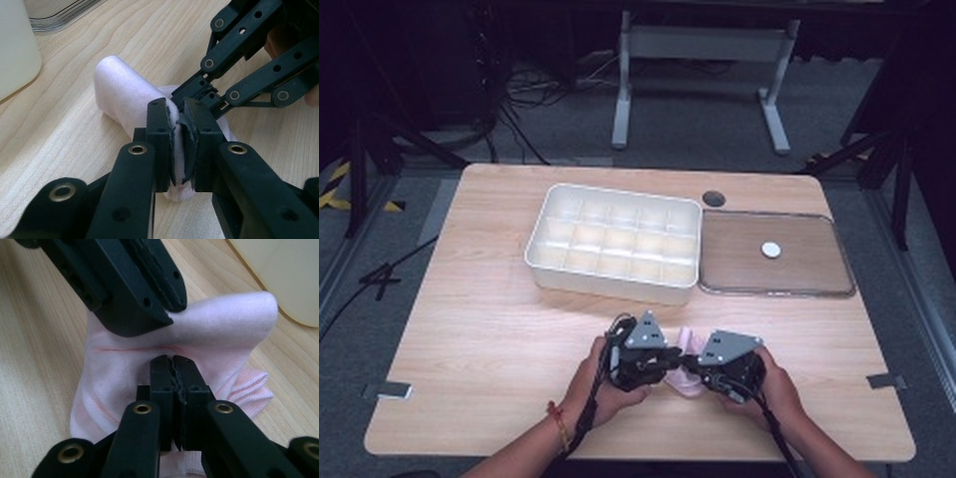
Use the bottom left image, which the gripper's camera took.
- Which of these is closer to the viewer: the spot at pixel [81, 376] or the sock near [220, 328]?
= sock near [220, 328]
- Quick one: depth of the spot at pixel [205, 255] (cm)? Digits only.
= 17.8
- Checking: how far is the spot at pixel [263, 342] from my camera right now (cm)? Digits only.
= 14.8
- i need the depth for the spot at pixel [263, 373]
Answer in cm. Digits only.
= 13.4
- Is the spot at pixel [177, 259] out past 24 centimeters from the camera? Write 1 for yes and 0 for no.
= 0
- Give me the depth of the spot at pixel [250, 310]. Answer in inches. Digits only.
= 3.0
